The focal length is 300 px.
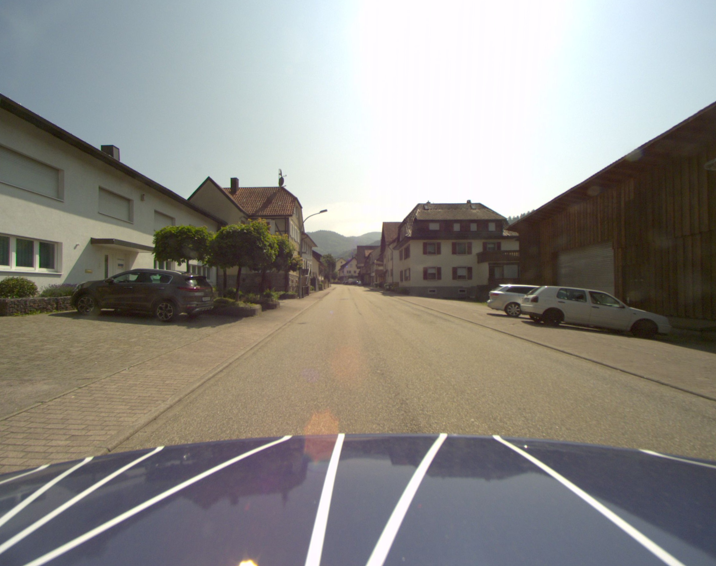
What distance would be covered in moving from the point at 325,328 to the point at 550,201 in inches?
675

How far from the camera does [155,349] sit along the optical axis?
268 inches

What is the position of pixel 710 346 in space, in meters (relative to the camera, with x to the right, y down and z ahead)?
(10.53, 1.91, 9.66)

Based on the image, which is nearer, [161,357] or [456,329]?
[161,357]

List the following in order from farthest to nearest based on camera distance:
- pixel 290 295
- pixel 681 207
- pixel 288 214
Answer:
pixel 288 214 → pixel 290 295 → pixel 681 207

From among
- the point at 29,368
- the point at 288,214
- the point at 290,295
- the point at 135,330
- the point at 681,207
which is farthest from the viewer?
the point at 288,214

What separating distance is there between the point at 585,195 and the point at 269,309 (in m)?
17.8

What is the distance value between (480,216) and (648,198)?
2452cm

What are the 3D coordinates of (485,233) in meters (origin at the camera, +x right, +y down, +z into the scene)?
(14.84, -5.79, 36.37)

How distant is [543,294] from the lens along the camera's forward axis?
1084 centimetres

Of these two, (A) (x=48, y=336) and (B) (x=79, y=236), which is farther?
(B) (x=79, y=236)

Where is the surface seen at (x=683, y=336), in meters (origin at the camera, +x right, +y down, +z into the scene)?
(10.72, 1.76, 10.59)

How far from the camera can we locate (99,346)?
6.64m

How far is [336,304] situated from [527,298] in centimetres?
1241

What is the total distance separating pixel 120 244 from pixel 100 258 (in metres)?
1.13

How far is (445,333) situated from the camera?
9.60 m

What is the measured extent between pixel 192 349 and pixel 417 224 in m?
34.2

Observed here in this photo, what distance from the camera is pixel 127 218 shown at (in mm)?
15060

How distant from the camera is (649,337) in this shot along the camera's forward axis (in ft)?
32.5

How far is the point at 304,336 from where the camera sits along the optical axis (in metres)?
9.19

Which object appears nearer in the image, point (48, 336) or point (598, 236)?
point (48, 336)

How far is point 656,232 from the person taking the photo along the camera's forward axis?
12.7 metres

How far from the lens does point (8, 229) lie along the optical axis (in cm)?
933
